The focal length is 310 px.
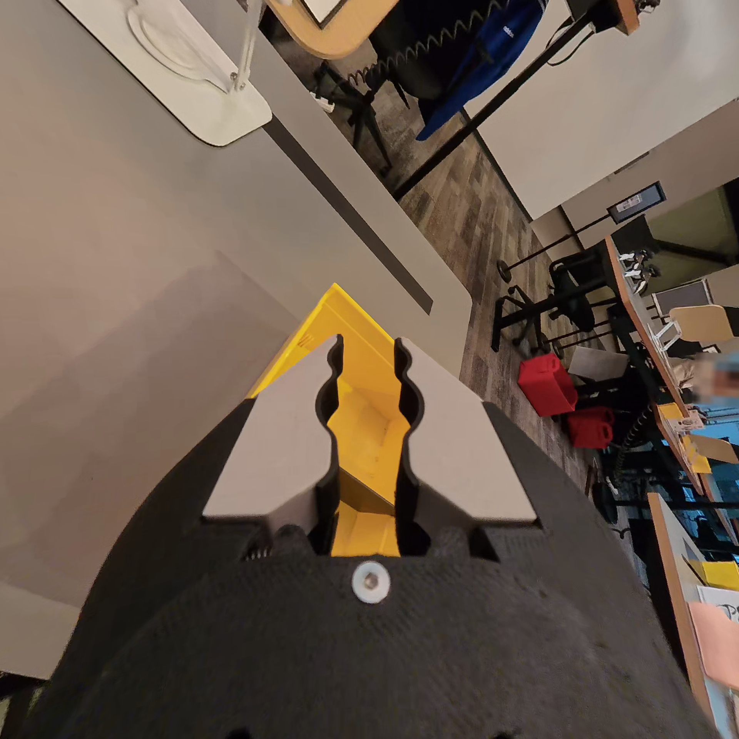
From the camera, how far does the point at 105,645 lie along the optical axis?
0.046 m

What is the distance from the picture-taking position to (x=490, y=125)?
3.614 metres

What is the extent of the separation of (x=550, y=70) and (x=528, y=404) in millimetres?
3420

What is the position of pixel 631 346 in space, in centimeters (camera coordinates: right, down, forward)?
(166.0, -14.3, 196.5)

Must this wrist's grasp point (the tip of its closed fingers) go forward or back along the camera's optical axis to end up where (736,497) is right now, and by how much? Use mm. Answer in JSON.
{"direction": "forward", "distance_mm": 4049}

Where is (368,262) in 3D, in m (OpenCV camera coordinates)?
(-0.002, -0.183, 0.529)

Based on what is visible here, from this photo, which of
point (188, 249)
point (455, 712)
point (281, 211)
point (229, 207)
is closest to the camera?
point (455, 712)

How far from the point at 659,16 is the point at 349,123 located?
3.315 metres

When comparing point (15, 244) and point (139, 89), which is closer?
point (15, 244)

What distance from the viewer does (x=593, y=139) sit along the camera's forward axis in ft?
11.404

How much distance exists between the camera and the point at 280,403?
0.092 m

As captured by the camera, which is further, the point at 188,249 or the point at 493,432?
the point at 188,249

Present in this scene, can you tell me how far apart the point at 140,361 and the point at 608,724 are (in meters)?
0.329

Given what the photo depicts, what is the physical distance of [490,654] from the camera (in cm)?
4.3

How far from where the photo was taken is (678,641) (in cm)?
91.4

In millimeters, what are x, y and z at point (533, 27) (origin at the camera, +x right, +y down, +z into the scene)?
(780, -1627, 1476)

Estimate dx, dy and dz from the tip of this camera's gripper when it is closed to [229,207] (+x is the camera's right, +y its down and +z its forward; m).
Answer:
(-0.170, -0.182, 0.224)

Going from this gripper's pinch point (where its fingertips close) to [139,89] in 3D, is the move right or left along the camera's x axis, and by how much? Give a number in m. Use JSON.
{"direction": "left", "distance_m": 0.255}

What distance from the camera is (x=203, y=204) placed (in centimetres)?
35.4

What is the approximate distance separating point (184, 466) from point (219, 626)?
0.039 metres

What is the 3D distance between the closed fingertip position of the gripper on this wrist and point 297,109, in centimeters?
57.3

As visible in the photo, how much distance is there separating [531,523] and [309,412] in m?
0.060

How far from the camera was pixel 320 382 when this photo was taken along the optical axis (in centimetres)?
10.1

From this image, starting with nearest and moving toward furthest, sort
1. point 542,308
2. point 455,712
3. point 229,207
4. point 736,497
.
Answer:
1. point 455,712
2. point 229,207
3. point 542,308
4. point 736,497

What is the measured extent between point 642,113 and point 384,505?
16.157 feet

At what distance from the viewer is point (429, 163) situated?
1.824 m
